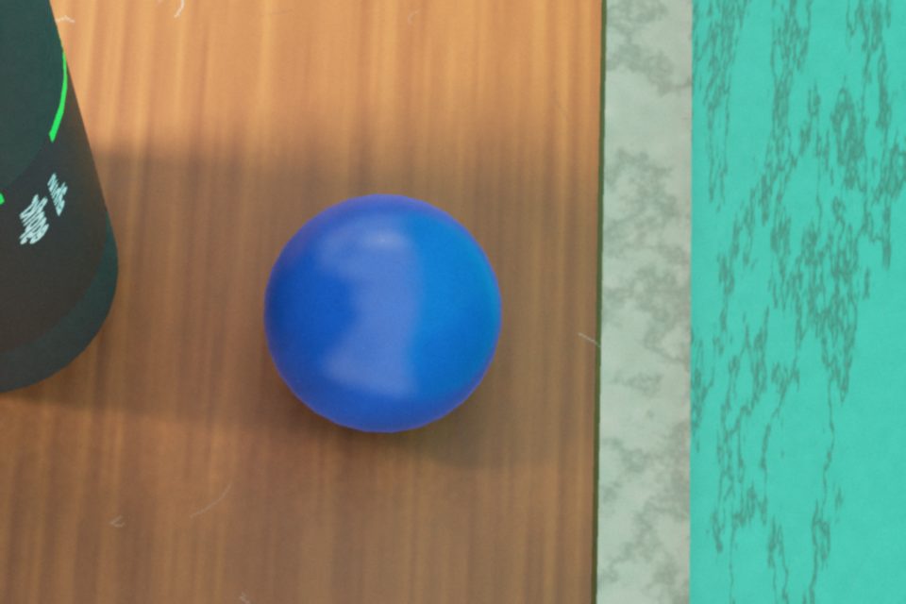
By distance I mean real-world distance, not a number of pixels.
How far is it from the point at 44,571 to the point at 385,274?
0.441ft

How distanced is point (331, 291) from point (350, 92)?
10.4 centimetres

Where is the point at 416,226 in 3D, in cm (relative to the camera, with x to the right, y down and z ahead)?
(-1.0, -2.1, 59.5)

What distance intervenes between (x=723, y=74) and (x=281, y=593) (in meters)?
0.82

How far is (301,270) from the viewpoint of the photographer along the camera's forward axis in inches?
23.35

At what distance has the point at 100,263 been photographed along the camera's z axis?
2.003 ft

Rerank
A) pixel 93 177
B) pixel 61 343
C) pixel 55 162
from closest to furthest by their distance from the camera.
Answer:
pixel 55 162
pixel 93 177
pixel 61 343

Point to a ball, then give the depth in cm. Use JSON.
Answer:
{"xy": [382, 313], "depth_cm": 58.2}

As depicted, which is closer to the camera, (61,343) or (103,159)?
(61,343)

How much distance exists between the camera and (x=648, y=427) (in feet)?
4.71

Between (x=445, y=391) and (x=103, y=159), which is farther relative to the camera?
(x=103, y=159)

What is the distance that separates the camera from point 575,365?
650 mm

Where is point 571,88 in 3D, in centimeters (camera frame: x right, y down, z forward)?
(3.6, -6.6, 67.5)

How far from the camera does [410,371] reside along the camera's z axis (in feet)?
1.93

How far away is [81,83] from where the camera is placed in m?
0.67

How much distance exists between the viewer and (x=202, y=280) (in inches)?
25.60

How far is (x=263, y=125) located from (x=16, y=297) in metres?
0.13

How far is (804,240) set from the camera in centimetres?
110.8
